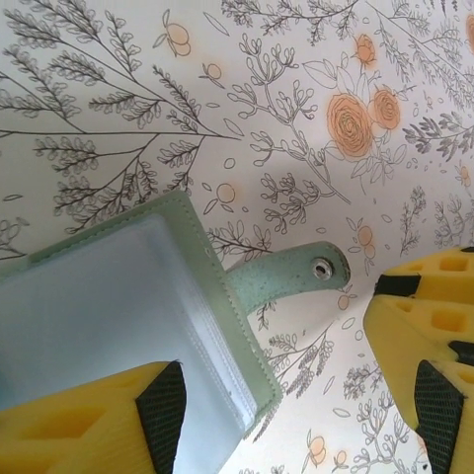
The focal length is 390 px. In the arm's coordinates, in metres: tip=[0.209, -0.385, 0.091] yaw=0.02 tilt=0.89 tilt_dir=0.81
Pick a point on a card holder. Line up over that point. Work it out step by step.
Card holder: pixel (134, 291)
Spot straight below the gripper: (184, 349)
Error right in the picture ≈ -0.019 m
Error up in the picture ≈ 0.021 m
Picture right, in the arm's axes = (cos(yaw), sin(yaw)) = (cos(0.02), sin(0.02)) = (1.000, 0.020)
Picture up, in the arm's axes = (-sin(yaw), cos(yaw)) = (-0.020, 1.000)
Move = error right × picture right + error up × picture up = -0.019 × (1.000, 0.020) + 0.021 × (-0.020, 1.000) = (-0.019, 0.021) m
Target = tip + move = (0.209, -0.385) + (-0.019, 0.021) = (0.190, -0.364) m
Length of the move = √((-0.019)² + 0.021²) = 0.028 m
Lined up already (within 0.02 m)? 0.028 ≥ 0.02, so no
